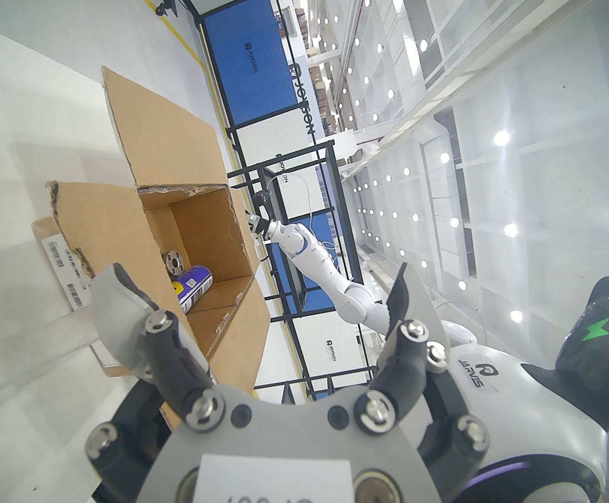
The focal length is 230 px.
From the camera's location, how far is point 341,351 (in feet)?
11.692

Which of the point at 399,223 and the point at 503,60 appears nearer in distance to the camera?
the point at 503,60

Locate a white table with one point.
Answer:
(37,157)

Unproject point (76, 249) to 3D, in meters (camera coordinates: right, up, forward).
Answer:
(-0.135, 0.004, 0.137)

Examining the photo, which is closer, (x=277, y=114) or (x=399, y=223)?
(x=277, y=114)

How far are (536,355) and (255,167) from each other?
5.480m

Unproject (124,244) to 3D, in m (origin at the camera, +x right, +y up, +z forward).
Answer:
(-0.144, 0.010, 0.193)

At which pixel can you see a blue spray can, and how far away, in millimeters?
[193, 284], 465 millimeters

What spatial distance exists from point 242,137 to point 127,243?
3.368 m

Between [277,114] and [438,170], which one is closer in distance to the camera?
[277,114]

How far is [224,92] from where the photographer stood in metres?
2.971

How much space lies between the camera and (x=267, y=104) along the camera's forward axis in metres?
2.965

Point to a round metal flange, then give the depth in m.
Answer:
[173,261], 0.471 m

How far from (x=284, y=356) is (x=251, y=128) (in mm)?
3199

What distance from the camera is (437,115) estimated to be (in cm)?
438.1

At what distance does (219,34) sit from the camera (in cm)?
279.7

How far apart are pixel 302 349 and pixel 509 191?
4.243 meters

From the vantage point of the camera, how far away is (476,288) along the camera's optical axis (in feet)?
14.482

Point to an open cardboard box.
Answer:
(190, 138)

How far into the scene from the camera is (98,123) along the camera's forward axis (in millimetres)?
385

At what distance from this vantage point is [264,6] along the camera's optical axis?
268.1cm
